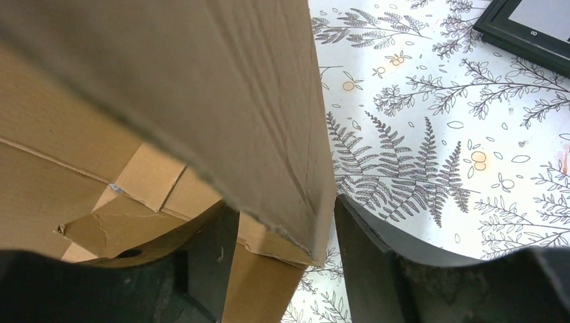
<question>Where along the depth axis is the point at <445, 25>, counting from the camera? I need it in mm.</question>
<answer>222</answer>
<question>What is the distance between the camera and the point at <450, 194>? I need it in mm.</question>
<answer>197</answer>
<question>At what distance from the camera does the point at <361, 247> appear? I need it in mm.</question>
<answer>95</answer>
<question>Judging from the image, how far is the point at <445, 25> from the point at <483, 24>? I need it in mm.</question>
<answer>33</answer>
